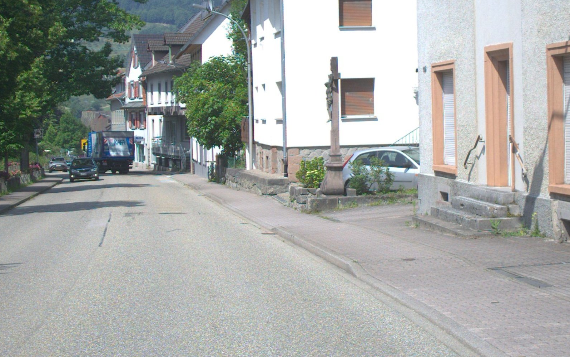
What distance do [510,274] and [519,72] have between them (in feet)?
25.1

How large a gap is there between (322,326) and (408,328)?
0.78m

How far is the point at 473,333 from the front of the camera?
1038cm

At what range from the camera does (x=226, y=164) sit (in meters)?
67.6

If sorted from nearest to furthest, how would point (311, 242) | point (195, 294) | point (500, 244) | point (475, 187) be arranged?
point (195, 294) < point (500, 244) < point (311, 242) < point (475, 187)

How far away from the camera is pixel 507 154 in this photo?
2185cm

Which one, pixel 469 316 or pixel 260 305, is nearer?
pixel 469 316

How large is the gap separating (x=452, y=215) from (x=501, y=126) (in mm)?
1798

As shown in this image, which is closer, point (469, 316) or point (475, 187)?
point (469, 316)

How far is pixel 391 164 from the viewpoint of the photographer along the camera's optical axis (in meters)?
31.9

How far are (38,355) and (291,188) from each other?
102ft

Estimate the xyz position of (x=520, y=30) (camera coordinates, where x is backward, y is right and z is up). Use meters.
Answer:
(-20.62, 3.96, 2.46)

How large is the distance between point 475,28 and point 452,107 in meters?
2.67

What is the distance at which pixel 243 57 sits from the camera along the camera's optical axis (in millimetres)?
57161

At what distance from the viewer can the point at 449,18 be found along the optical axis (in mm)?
25057

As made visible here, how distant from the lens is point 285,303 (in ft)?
42.2

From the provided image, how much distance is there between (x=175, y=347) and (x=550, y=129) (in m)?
10.8

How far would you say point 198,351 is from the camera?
382 inches

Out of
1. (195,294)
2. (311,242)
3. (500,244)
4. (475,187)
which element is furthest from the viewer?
(475,187)

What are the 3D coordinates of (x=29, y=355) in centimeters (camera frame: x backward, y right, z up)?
(-944, -197, -136)

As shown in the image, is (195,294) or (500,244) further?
(500,244)

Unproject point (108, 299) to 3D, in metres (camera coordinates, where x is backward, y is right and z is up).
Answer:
(-13.18, -1.90, -1.29)

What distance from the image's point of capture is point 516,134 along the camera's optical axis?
21.8 metres
